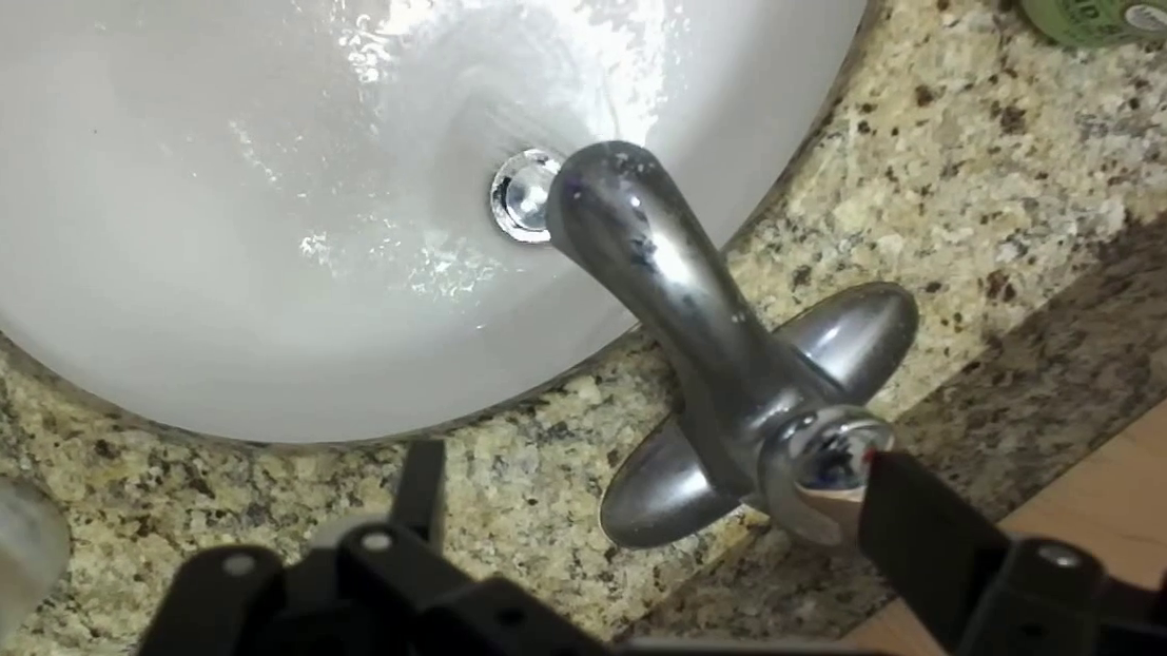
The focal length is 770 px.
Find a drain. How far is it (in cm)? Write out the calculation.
Position in the image: (525, 175)
Edge pixels: (516, 240), (529, 149)
Span in the image = sqrt((529 - 516)^2 + (240 - 149)^2) = 92 px
True span ≈ 4.8 cm
Distance from the camera = focal length * true span / span in the image = 770 * 4.8 / 92 = 40.2 cm
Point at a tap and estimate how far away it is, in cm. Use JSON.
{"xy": [769, 439], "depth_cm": 26.4}
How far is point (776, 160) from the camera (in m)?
0.33
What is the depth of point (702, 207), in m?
0.34
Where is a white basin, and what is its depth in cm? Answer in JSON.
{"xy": [188, 170], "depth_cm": 36.7}
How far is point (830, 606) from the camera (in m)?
0.28
